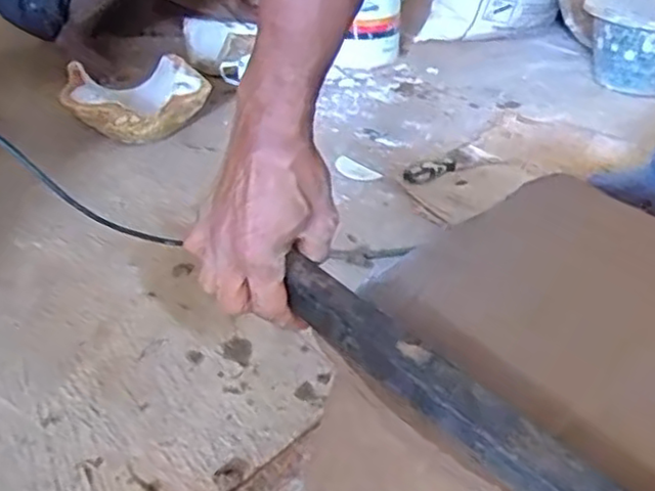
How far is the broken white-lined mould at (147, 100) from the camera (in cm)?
124.6
